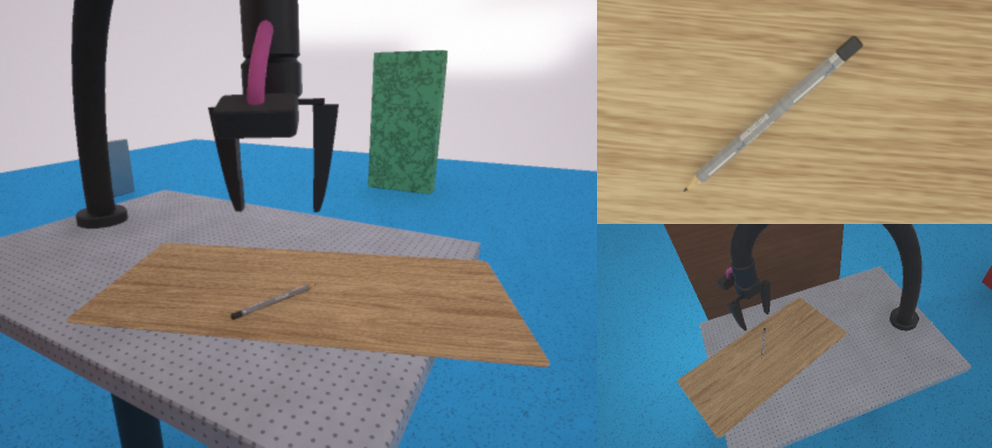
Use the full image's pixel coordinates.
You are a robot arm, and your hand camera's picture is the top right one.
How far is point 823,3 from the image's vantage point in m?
0.207

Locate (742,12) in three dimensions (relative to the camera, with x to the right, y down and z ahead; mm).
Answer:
(-26, -48, 206)

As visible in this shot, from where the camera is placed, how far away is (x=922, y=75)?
224mm

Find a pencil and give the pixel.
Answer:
[777, 110]

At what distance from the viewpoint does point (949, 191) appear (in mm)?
249

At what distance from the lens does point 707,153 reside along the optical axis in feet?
0.756

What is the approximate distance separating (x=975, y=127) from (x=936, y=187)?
39mm

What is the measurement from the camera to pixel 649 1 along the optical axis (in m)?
0.200

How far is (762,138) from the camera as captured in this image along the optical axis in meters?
0.230

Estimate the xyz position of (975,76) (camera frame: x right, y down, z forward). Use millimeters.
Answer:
(90, -18, 226)

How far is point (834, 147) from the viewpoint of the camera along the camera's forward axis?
23.4cm

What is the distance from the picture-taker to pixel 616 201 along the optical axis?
237 mm
